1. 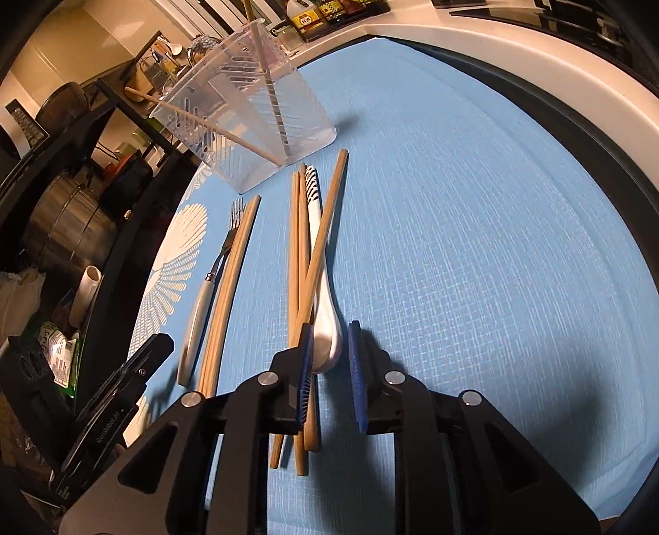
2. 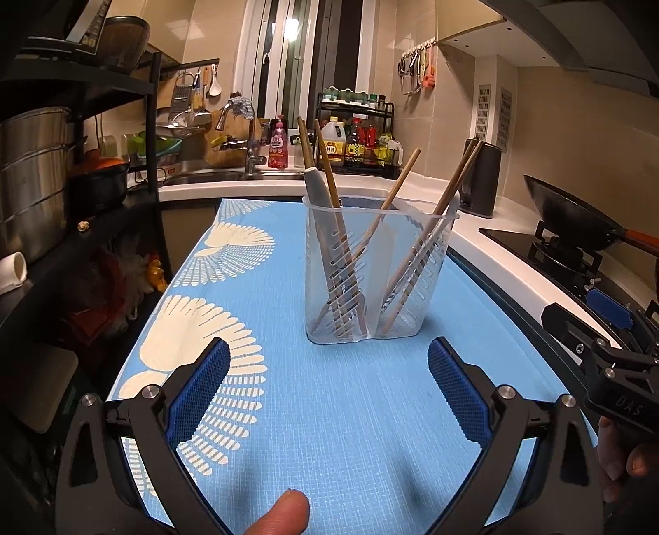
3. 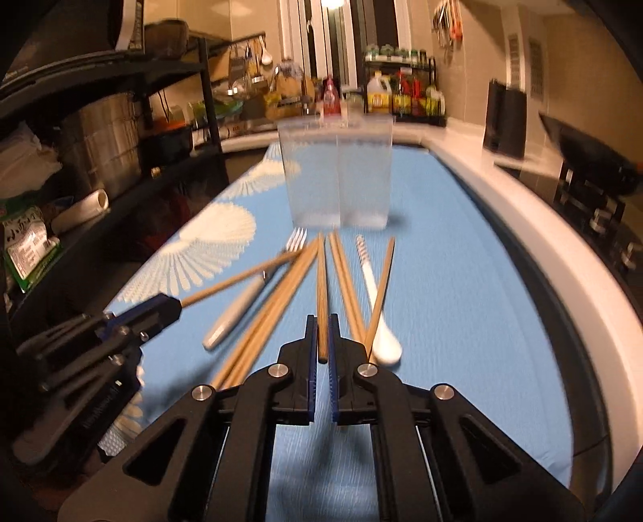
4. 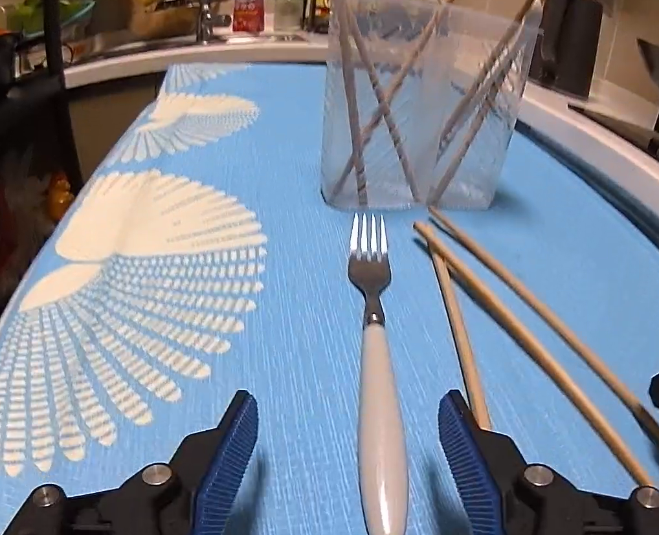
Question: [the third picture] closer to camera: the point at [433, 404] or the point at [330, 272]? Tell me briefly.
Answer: Looks like the point at [433, 404].

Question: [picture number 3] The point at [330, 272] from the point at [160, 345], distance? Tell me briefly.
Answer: Close to 7.9 inches.

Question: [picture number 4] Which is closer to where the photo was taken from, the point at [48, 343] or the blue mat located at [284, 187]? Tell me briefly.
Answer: The point at [48, 343], I think.

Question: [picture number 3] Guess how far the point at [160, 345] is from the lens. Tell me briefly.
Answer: Close to 7.9 inches.

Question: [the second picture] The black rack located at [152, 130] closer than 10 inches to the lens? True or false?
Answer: False.

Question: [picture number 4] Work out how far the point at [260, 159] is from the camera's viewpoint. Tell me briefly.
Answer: About 13.7 inches.

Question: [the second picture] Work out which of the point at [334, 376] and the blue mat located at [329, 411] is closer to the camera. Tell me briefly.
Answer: Should be the blue mat located at [329, 411].

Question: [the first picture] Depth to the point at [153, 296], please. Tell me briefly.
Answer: Roughly 11.4 inches from the viewpoint.

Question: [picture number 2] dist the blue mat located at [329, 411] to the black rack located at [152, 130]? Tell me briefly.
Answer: About 34.6 inches, straight-line.

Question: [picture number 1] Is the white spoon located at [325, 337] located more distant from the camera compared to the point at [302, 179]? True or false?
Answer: False.

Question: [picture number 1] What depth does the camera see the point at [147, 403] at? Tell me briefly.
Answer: Around 7.5 inches.

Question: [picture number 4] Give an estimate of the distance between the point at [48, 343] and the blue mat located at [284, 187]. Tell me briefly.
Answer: Looks like 8.1 inches.

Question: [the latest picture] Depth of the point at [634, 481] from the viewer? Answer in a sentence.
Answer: It's about 4.7 inches away.

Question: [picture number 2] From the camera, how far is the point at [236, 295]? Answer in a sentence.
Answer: I'd estimate 13.1 inches.

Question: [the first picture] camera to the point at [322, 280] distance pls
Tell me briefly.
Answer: Looks like 5.9 inches.

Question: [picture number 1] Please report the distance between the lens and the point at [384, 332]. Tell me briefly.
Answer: Maybe 4.8 inches.

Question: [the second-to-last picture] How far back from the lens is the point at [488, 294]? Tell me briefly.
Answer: 8.8 inches or so.

